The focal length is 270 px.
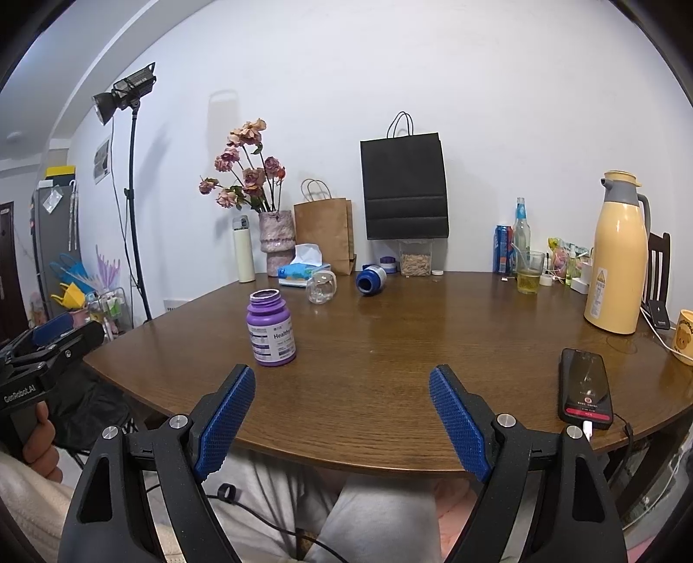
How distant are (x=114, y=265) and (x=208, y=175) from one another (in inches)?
46.95

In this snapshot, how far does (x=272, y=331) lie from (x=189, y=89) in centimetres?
145.9

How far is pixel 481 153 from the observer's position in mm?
718

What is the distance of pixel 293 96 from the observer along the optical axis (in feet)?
2.71

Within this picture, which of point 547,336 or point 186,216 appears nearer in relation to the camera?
point 547,336

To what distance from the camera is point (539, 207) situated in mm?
704

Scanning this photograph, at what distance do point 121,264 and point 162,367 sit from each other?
5.508 feet

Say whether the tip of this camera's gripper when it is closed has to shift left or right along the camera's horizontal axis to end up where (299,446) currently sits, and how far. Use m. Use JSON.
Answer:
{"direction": "left", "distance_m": 0.040}

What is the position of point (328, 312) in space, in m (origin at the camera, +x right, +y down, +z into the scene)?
(-0.029, 0.038, 0.553)

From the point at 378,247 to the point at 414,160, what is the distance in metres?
0.34

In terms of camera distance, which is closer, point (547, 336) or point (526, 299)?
point (547, 336)

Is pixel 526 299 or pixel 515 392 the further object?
pixel 526 299

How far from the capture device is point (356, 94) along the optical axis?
0.77 meters

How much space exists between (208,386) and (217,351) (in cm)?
10.5

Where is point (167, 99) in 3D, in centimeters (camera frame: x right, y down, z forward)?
(-99.4, -110.8, 96.1)

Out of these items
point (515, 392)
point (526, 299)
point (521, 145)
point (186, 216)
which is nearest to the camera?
point (515, 392)

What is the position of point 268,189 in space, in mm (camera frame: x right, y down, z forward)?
(-264, -374, 880)

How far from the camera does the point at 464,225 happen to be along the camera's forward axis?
814 millimetres

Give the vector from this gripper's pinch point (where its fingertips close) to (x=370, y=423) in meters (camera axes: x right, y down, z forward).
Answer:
(0.027, 0.090, 0.108)

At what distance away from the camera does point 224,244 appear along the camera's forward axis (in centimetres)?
109.9

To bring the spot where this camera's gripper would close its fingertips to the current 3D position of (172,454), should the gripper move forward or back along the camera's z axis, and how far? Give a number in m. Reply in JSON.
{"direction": "back", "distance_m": 0.076}

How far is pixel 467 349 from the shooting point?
357 mm

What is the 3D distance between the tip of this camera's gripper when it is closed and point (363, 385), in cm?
19.0

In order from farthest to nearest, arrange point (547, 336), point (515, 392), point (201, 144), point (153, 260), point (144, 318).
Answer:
point (144, 318)
point (153, 260)
point (201, 144)
point (547, 336)
point (515, 392)

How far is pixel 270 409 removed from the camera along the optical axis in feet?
0.87

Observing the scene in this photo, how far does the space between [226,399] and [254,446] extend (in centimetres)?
17.9

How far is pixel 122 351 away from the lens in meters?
0.40
